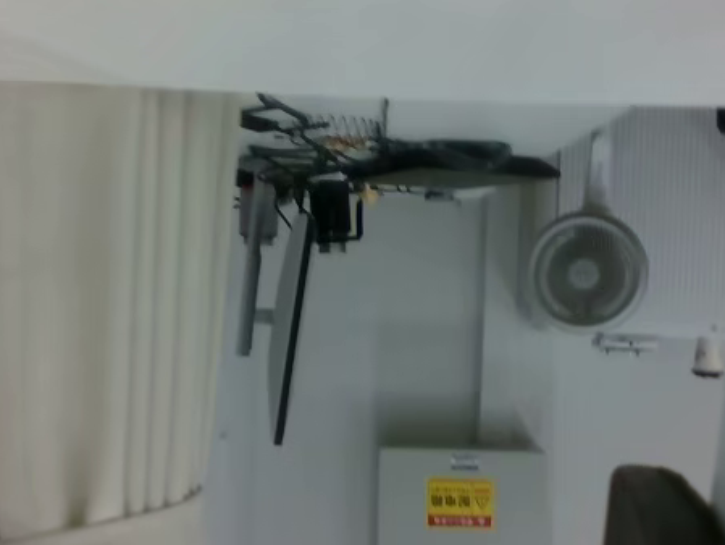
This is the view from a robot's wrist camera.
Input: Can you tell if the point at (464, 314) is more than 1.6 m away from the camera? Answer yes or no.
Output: Yes.
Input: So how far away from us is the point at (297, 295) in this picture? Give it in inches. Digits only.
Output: 56.6
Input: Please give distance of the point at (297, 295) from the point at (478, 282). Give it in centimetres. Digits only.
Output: 96.0
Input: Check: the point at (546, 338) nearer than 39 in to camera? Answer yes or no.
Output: No.
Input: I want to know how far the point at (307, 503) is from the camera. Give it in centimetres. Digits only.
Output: 234.2
